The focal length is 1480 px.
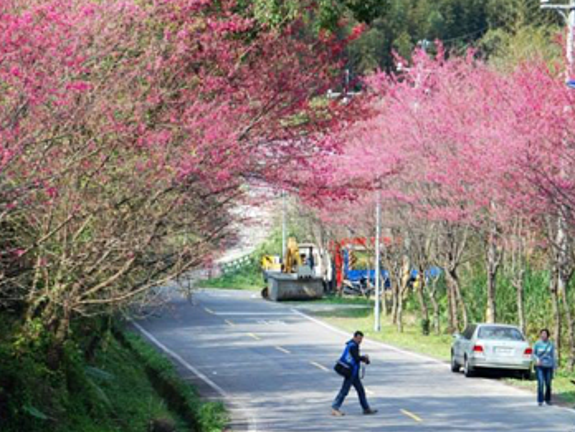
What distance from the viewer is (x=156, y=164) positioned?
76.1 ft

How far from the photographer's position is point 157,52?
76.7 ft

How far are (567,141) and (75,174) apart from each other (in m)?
15.3

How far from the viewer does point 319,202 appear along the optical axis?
28.8m

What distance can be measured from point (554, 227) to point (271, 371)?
8585 mm

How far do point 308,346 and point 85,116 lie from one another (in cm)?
2877

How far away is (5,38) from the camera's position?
16.0 meters

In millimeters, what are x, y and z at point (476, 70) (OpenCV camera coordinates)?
(6603, -5076, 51950)

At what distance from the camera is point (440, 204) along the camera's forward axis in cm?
4847

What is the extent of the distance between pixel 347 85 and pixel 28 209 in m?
11.1

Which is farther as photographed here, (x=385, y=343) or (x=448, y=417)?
(x=385, y=343)

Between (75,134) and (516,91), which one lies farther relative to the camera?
(516,91)

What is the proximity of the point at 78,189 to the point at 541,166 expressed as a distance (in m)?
15.7

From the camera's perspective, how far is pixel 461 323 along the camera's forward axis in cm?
5585

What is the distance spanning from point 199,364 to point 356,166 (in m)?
12.6

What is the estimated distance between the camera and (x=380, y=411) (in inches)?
1189

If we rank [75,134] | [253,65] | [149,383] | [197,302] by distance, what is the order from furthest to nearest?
[197,302] → [149,383] → [253,65] → [75,134]

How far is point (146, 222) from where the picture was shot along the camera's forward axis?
2420 centimetres

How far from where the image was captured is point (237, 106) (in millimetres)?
25749

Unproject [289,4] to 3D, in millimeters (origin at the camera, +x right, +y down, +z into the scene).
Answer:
(46, -3996, 28038)

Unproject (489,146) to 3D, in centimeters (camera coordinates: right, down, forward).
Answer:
(539, -185, 3965)

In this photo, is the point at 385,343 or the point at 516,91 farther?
the point at 385,343

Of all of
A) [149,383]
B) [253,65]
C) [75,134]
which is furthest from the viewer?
[149,383]
